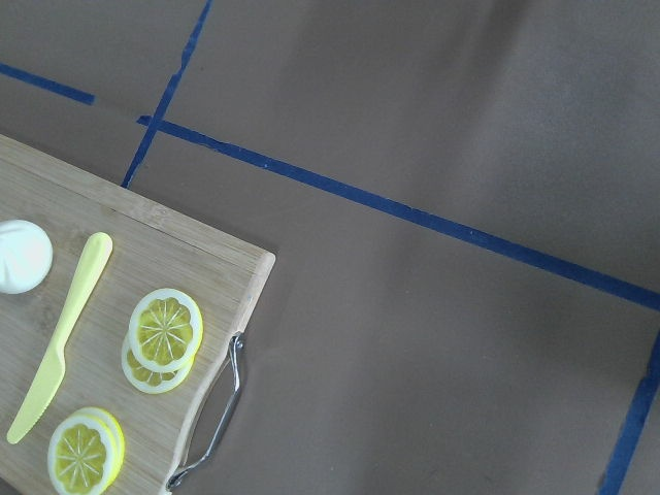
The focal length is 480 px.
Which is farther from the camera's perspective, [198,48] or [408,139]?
[198,48]

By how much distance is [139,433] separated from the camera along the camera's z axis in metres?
0.344

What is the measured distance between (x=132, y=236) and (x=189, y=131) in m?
0.098

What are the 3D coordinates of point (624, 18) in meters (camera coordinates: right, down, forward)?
(0.198, -0.154, 0.321)

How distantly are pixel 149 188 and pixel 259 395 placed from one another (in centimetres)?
19.3

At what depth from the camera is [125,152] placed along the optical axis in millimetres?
409

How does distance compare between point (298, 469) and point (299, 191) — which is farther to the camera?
point (299, 191)

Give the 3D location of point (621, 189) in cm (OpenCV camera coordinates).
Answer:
(18.4, -3.6, 30.2)

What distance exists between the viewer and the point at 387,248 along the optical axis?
0.335 m

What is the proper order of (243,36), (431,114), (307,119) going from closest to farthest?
(431,114)
(307,119)
(243,36)

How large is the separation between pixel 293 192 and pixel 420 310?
129 millimetres

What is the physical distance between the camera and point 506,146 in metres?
0.326

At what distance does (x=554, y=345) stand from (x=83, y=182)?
0.377 meters

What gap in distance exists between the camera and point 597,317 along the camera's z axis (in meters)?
0.293

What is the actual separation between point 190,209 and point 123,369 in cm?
13.1

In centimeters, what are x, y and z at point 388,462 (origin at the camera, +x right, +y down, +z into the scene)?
(3.7, 14.1, 30.9)

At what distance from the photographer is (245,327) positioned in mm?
350

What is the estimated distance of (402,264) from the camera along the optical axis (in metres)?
0.330

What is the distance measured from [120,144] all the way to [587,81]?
0.367m

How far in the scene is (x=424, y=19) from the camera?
35.9cm

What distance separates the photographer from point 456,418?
0.304 m

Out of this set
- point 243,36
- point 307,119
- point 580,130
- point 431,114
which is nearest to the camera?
point 580,130

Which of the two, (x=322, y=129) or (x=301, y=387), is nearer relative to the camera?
(x=301, y=387)
